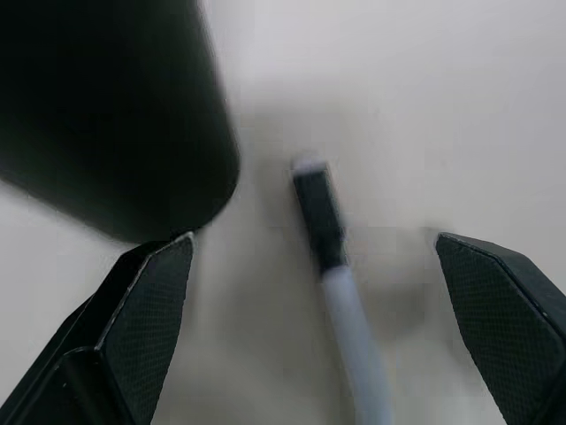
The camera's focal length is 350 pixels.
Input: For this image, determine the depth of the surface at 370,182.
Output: Looks like 0.117 metres.
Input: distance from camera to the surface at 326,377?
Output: About 0.092 metres.
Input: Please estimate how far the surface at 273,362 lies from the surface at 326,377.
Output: ~0.015 metres
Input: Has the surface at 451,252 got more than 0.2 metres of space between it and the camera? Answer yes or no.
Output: No.
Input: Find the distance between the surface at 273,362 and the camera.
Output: I'd say 0.094 metres.
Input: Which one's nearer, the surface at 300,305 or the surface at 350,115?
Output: Closer: the surface at 300,305
